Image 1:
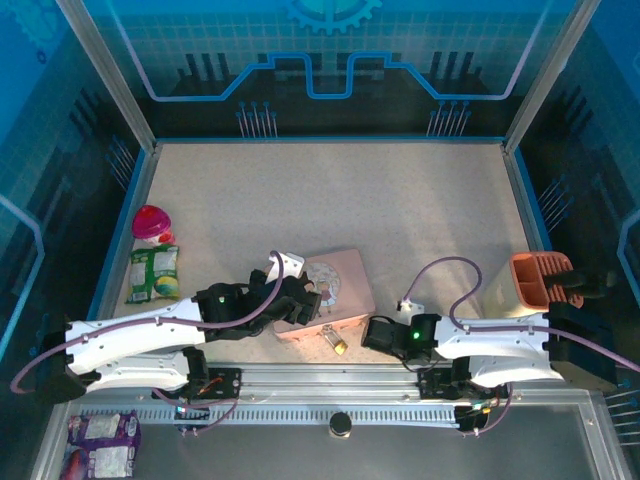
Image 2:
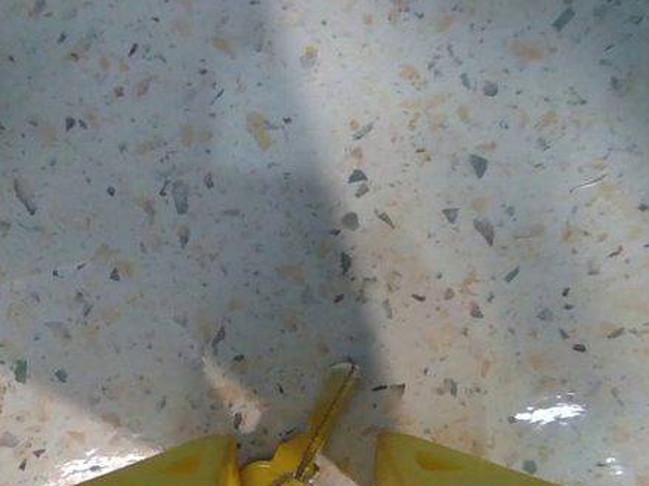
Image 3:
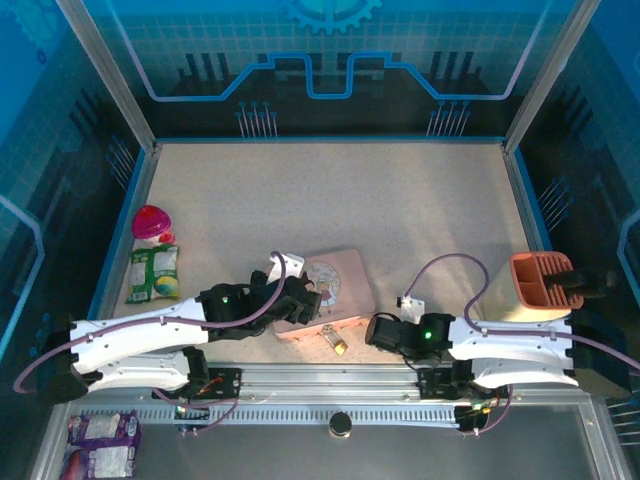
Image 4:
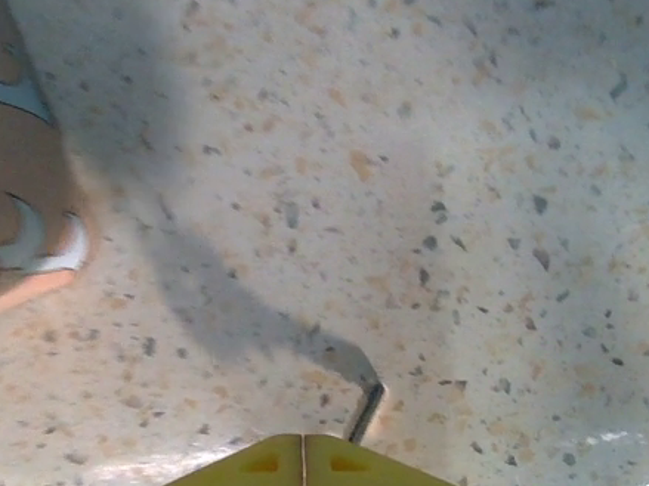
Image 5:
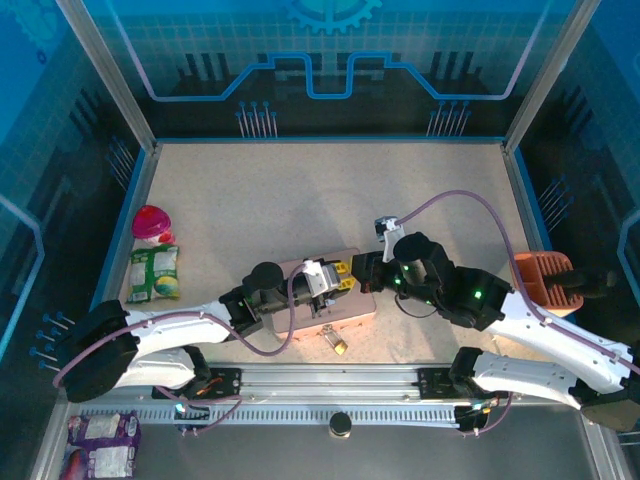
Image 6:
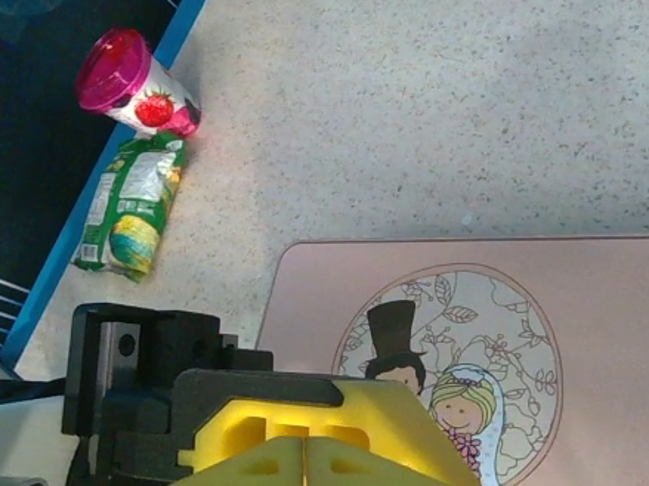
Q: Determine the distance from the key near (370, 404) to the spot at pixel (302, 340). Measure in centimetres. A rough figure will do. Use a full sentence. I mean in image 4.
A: The spot at pixel (302, 340) lies at a distance from the key near (370, 404) of about 2 centimetres.
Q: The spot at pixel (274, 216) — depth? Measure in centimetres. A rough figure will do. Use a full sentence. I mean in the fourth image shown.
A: The distance from the camera to the spot at pixel (274, 216) comes out to 12 centimetres.
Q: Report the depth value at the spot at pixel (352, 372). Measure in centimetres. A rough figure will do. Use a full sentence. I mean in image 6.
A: The photo places the spot at pixel (352, 372) at a depth of 31 centimetres.
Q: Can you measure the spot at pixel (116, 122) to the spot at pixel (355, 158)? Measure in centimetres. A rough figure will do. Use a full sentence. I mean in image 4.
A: The actual distance between the spot at pixel (116, 122) and the spot at pixel (355, 158) is close to 5 centimetres.
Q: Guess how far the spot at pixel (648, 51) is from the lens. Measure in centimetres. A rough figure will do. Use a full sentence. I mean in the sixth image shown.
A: The range from the camera to the spot at pixel (648, 51) is 38 centimetres.
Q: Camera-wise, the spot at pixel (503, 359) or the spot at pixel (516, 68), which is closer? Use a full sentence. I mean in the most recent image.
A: Comparing the spot at pixel (503, 359) with the spot at pixel (516, 68), the nearer to the camera is the spot at pixel (503, 359).
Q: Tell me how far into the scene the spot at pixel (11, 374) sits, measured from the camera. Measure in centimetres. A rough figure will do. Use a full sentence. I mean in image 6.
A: Along the camera's viewing axis, the spot at pixel (11, 374) is 65 centimetres out.
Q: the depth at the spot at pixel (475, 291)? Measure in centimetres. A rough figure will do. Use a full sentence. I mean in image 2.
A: The spot at pixel (475, 291) has a depth from the camera of 9 centimetres.
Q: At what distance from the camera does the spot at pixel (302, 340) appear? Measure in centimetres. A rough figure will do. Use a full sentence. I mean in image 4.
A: The distance between the lens and the spot at pixel (302, 340) is 12 centimetres.
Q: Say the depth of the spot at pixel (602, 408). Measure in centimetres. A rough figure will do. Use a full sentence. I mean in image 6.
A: The camera is separated from the spot at pixel (602, 408) by 24 centimetres.
